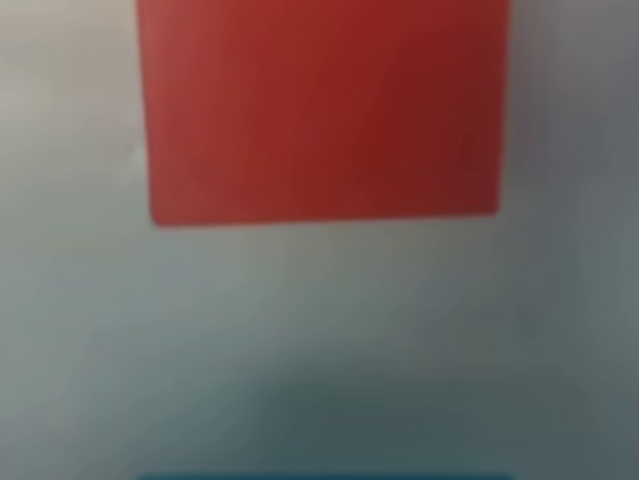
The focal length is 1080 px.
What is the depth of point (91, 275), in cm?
17.7
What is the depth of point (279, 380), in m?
0.184
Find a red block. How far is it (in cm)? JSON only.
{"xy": [327, 52], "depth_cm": 12.3}
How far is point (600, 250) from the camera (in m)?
0.178
